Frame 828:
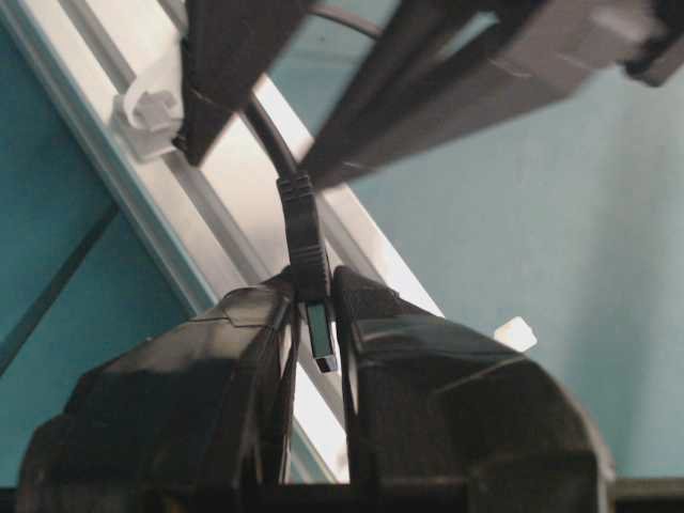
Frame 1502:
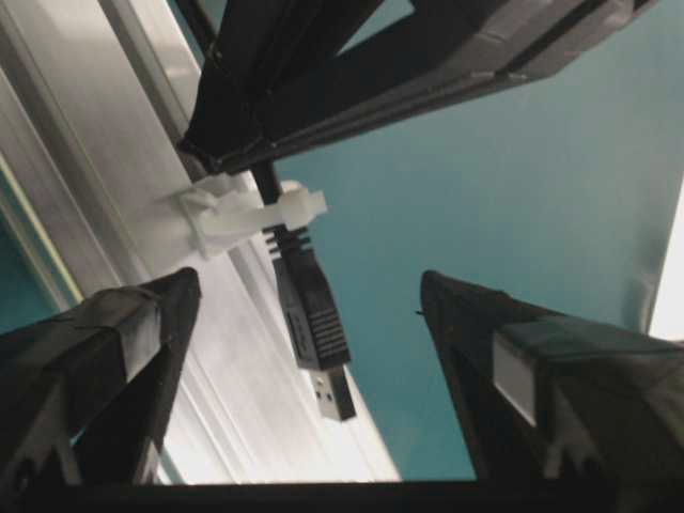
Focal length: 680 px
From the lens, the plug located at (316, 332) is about one hundred forty-six millimetres away.
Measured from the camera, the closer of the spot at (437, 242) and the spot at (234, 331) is the spot at (234, 331).
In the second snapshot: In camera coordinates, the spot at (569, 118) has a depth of three hundred thirty-nine millimetres.
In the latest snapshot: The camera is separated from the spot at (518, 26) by ninety-nine millimetres.
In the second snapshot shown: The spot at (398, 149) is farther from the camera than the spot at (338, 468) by fifty-seven millimetres.
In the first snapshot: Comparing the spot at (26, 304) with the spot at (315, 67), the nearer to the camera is the spot at (26, 304).
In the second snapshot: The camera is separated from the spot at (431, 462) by two hundred seventy millimetres.
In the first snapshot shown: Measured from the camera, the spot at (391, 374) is seventy-five millimetres away.
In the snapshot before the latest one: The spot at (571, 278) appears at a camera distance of two hundred sixty millimetres.
